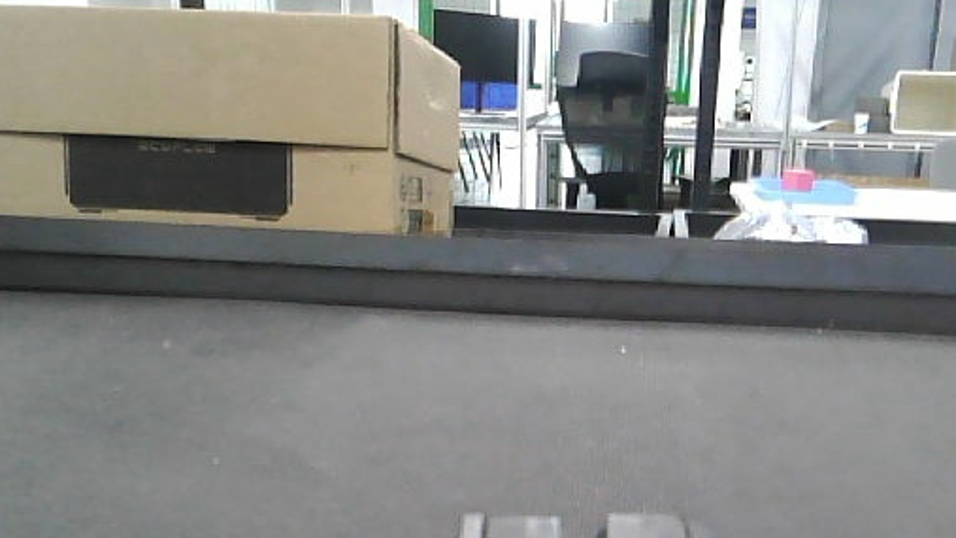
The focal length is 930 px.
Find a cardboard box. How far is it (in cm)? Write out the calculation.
Pixel: (249, 119)
Edge pixels: (214, 223), (220, 12)
Apparent size = sqrt((220 - 214)^2 + (223 - 12)^2) = 211 px
Physical size ≈ 21.0 cm
Distance = focal length * physical size / apparent size = 930 * 21.0 / 211 = 92.6 cm
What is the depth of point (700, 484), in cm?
55.7
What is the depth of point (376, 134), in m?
0.937
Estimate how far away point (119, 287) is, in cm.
96.4
